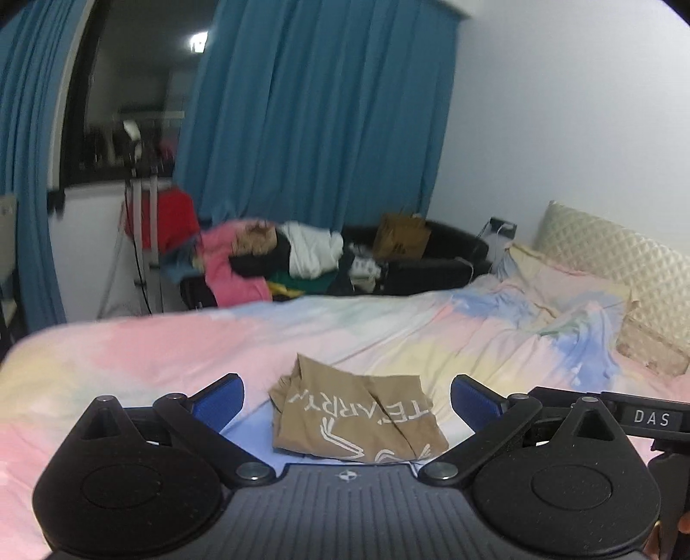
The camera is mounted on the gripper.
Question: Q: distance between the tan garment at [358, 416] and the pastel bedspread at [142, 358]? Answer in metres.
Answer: ~0.437m

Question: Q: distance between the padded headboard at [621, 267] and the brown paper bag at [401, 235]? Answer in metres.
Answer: ~1.268m

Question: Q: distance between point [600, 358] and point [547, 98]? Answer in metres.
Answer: ~1.444m

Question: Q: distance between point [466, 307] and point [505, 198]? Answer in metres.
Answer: ~1.024m

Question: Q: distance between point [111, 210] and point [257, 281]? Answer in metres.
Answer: ~0.956m

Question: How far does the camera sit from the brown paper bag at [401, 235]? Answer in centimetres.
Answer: ~190.0cm

